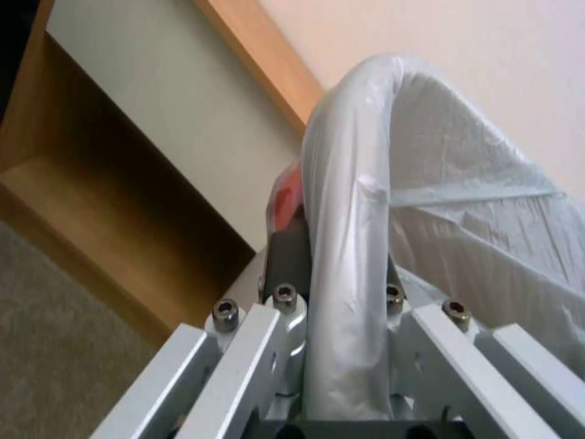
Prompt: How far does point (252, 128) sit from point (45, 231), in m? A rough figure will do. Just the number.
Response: 0.38

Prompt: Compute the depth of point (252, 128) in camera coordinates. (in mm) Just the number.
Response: 378

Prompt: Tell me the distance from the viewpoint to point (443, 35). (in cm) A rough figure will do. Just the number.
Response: 62

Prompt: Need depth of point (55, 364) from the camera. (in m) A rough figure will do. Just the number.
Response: 0.45

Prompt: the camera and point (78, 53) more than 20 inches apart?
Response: No.

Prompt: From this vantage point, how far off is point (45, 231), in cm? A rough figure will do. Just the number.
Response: 48

